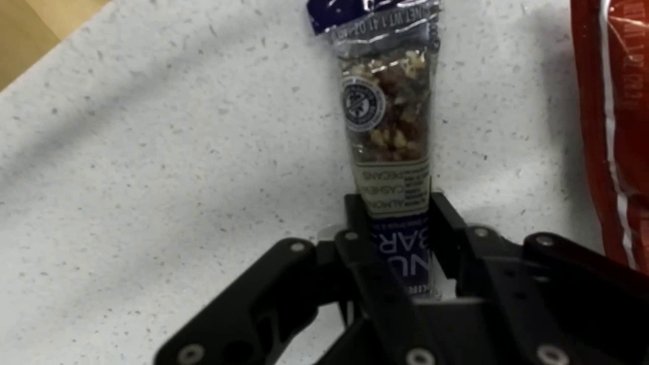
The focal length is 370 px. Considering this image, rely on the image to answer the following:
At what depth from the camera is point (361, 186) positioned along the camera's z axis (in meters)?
0.15

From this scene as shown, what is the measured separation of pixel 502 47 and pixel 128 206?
0.579 ft

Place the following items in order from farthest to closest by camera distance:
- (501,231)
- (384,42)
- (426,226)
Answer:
(501,231) → (426,226) → (384,42)

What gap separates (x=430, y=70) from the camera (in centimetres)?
13.2

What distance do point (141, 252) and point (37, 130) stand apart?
72mm

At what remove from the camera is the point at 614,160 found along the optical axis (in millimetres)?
129

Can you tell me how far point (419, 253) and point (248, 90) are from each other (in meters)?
0.10

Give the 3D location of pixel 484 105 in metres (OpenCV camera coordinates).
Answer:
(0.063, -0.029, 0.150)

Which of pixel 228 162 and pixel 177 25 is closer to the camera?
pixel 177 25

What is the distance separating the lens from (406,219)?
148mm

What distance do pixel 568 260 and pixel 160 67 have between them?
0.516 feet

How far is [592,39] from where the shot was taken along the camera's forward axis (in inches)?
4.59

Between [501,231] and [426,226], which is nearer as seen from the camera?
[426,226]

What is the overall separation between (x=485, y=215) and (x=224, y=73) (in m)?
0.13

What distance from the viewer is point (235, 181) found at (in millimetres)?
169

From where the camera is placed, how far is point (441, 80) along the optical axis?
5.73 inches

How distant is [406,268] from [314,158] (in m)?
0.06

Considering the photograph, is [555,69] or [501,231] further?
[501,231]

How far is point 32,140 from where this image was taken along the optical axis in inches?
6.39

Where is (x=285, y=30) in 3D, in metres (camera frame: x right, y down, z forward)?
(-0.016, -0.056, 0.139)

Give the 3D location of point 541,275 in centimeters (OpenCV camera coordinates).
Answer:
(6.8, 3.1, 11.8)

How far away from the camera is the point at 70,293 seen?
0.20 m

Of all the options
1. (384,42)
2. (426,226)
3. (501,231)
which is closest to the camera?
(384,42)
